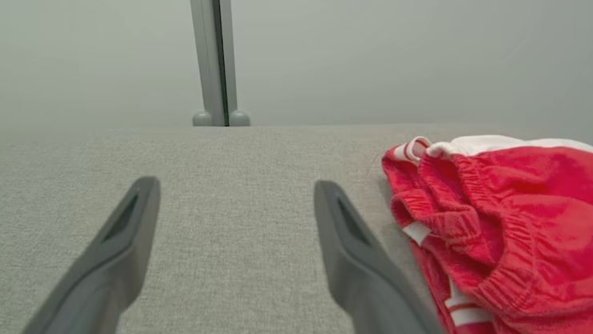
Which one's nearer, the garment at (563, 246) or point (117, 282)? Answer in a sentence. Checking the garment at (563, 246) against point (117, 282), the one with less depth is point (117, 282).
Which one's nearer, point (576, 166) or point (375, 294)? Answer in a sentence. Of the two, point (576, 166) and point (375, 294), the one nearest the camera is point (375, 294).
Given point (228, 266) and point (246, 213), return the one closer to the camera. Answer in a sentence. Of point (228, 266) and point (246, 213), the shallower in depth is point (228, 266).
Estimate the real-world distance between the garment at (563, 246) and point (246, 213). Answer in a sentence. The distance of the garment at (563, 246) from point (246, 213) is about 193mm.
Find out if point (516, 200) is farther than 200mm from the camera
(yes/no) yes
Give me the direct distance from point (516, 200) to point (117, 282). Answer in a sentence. Between point (516, 200) and point (117, 282), the distance is 235mm.
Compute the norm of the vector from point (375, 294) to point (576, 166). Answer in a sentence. The vector from point (375, 294) to point (576, 166) has a length of 260mm.
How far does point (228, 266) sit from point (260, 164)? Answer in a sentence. The distance of point (260, 164) from point (228, 266) is about 132mm.
